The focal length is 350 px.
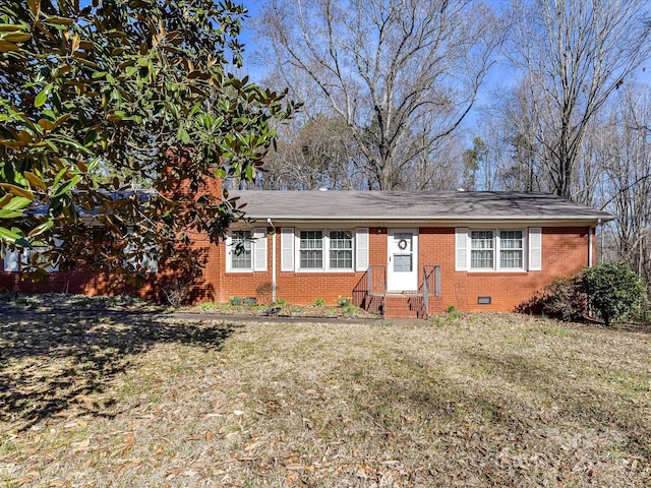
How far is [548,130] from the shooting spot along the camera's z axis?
1659 centimetres

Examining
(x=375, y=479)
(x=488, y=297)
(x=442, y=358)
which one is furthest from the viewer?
(x=488, y=297)

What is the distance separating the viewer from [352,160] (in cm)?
2295

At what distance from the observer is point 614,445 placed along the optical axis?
3.37 metres

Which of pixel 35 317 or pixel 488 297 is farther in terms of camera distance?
pixel 488 297

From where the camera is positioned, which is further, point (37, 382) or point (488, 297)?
point (488, 297)

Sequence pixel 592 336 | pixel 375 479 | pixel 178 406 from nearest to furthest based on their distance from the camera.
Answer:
pixel 375 479 → pixel 178 406 → pixel 592 336

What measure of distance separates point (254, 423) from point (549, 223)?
404 inches

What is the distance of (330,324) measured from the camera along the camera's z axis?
8.47 metres

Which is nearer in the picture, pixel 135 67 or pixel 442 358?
pixel 135 67

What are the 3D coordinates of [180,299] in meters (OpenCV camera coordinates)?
(-4.30, 1.64, 10.31)

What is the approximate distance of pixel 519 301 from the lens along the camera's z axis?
414 inches

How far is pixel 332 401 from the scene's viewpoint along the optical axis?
13.9 ft

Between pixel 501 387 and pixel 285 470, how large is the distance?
3236 mm

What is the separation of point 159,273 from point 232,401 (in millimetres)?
7859

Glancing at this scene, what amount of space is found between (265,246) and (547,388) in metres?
8.02

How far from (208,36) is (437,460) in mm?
5318

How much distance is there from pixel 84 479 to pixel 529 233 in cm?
1130

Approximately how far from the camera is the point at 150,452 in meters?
3.14

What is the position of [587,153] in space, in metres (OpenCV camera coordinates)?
(15.17, -5.27, 20.16)

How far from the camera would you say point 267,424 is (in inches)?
145

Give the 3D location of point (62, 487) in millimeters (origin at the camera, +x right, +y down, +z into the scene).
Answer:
(-2010, 1862, 2660)

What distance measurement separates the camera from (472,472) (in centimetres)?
295
